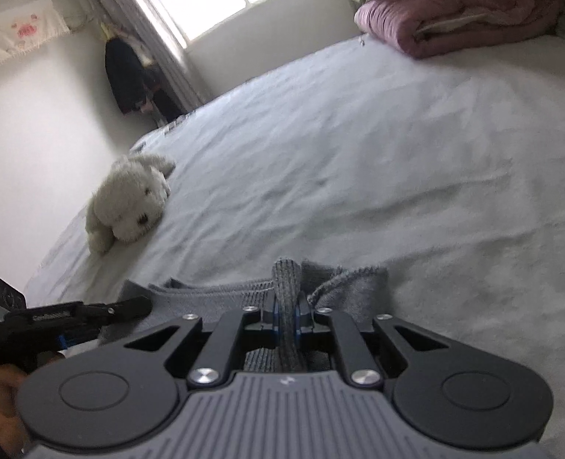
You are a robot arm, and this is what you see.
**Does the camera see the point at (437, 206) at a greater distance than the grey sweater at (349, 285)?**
yep

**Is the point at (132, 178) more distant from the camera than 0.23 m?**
yep

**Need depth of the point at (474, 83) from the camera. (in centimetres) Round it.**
27 cm

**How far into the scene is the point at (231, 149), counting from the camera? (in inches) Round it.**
20 in

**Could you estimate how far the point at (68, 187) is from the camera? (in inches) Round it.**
59 in

